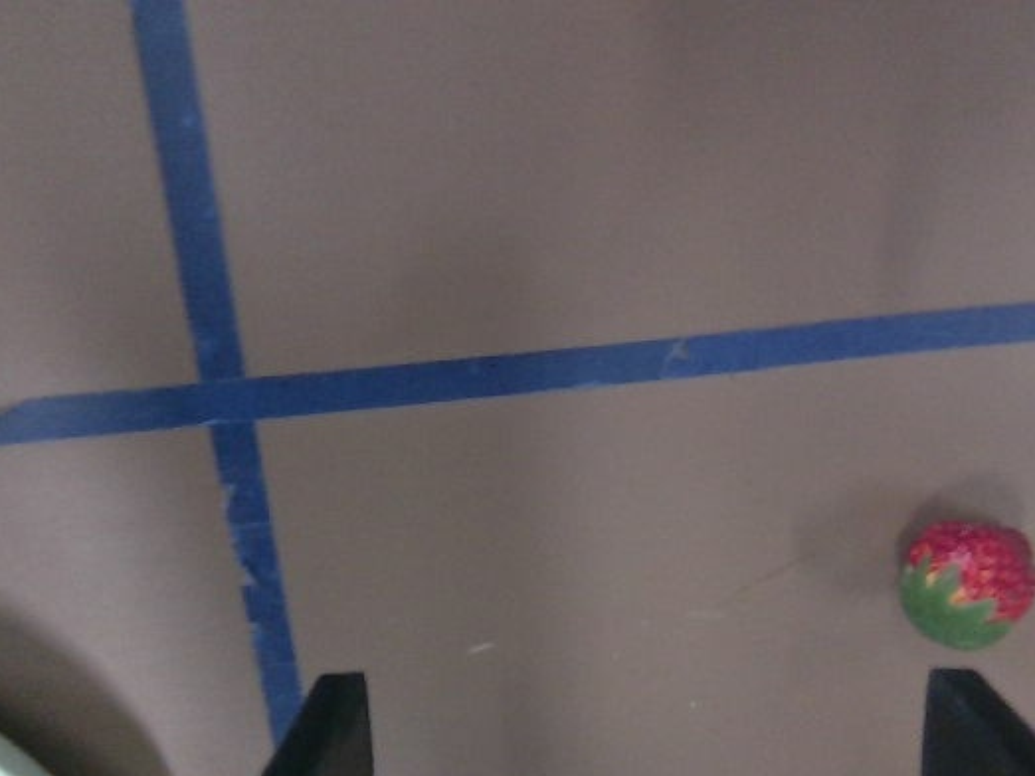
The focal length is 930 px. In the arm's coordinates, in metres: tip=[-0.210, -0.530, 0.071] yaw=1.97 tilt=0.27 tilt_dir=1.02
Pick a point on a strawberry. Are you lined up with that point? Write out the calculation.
Strawberry: at (968, 579)
Spot straight below the gripper: (582, 511)
Gap right in the picture: about 0.089 m
Gap up in the picture: about -0.015 m
Picture right, in the arm's axes = (cos(yaw), sin(yaw)) = (cos(1.97), sin(1.97)) = (-0.389, 0.921)
Picture up, in the arm's axes = (-sin(yaw), cos(yaw)) = (-0.921, -0.389)
Move = gap right * picture right + gap up * picture up = 0.089 * (-0.389, 0.921) + (-0.015) * (-0.921, -0.389) = (-0.021, 0.088) m
New position = tip + move = (-0.210, -0.530) + (-0.021, 0.088) = (-0.231, -0.442) m
Distance to move = sqrt((-0.021)^2 + 0.088^2) = 0.090 m
Lined up (within 0.02 m)? 0.090 >= 0.02, so no
